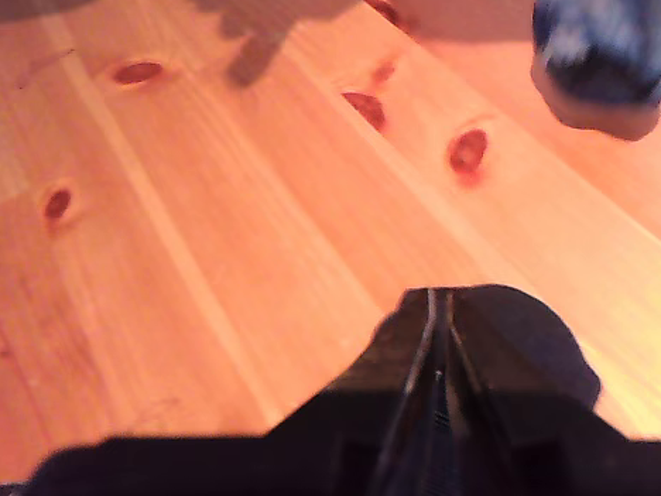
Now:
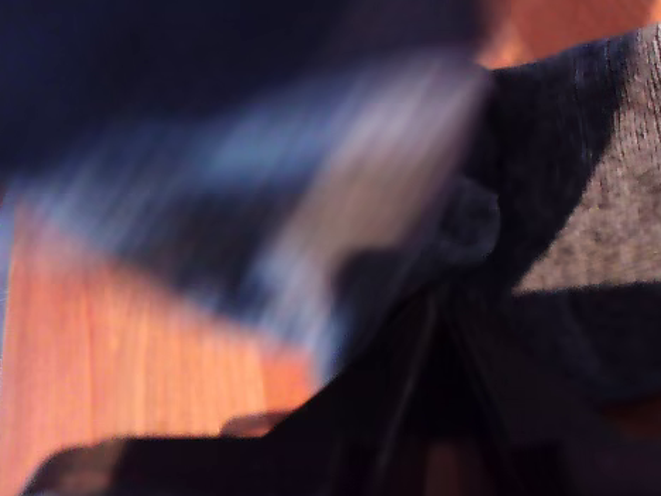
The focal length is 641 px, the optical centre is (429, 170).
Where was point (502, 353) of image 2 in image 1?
on the gripper
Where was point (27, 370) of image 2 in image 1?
out of view
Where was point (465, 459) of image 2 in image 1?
on the gripper
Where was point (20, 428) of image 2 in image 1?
out of view
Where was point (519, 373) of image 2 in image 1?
on the gripper
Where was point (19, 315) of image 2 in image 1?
out of view
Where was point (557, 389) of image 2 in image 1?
on the gripper
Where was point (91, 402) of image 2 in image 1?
out of view
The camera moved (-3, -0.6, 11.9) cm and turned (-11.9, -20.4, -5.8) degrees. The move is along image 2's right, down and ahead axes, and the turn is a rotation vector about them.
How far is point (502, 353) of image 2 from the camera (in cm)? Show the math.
Match in image 1: it moves with the camera, so can't triangulate
Estimated depth: about 10.0 cm
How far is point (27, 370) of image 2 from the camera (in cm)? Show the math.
Match in image 1: out of view, so can't triangulate
Estimated depth: about 18.5 cm
